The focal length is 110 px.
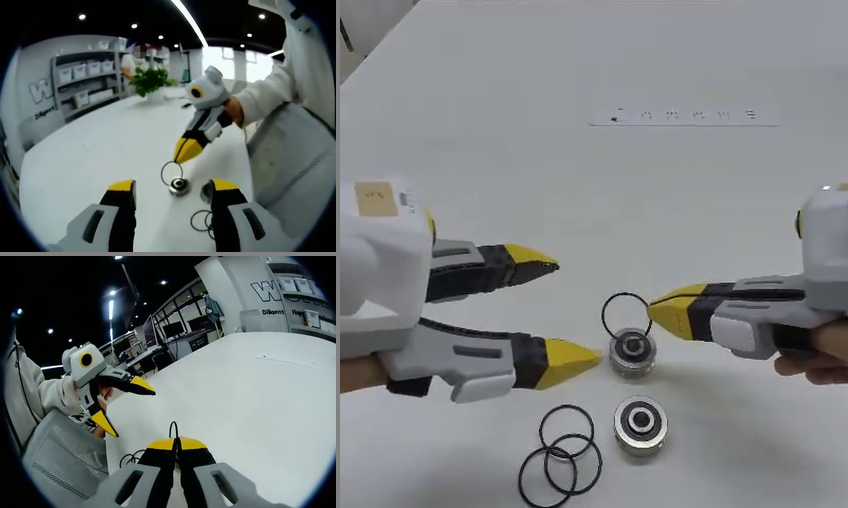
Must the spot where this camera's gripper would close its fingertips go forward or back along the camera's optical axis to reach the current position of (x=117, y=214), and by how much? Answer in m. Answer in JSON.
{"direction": "back", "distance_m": 0.063}

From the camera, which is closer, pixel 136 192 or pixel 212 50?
pixel 136 192

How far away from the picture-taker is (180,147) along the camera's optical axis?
0.649ft

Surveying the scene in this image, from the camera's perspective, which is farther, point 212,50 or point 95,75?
point 212,50

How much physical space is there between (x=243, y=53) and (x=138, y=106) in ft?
17.09

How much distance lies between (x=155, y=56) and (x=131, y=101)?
2948 mm

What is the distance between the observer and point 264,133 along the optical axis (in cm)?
26.0

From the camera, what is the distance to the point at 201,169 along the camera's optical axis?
0.825ft

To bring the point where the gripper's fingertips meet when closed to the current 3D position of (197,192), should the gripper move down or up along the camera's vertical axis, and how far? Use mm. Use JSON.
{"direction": "down", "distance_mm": 69}

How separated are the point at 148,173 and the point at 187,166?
99 millimetres

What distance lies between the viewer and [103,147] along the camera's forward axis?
352 millimetres

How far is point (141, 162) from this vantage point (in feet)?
0.93

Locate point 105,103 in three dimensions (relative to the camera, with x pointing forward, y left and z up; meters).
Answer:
(2.448, 1.659, 0.641)

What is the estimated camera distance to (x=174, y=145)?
0.35 meters

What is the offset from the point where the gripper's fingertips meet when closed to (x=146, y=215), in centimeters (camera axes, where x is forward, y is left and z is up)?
(3.7, 4.7, -9.7)

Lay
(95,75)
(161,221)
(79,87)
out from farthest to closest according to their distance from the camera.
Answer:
(79,87) → (95,75) → (161,221)

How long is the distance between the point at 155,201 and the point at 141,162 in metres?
0.12

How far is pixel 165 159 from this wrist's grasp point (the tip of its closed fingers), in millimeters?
182

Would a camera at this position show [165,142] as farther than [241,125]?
Yes

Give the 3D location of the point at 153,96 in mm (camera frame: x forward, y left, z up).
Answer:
(843, 132, 255)

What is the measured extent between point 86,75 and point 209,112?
7.491 feet

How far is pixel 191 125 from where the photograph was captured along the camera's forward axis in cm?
23.1

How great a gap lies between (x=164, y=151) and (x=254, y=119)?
26.3 cm

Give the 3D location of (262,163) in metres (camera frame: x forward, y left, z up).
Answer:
(0.225, -0.264, -0.099)

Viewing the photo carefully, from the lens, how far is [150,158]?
0.979 ft

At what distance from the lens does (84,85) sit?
1.86 metres

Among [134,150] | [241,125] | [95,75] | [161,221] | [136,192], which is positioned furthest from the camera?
[95,75]
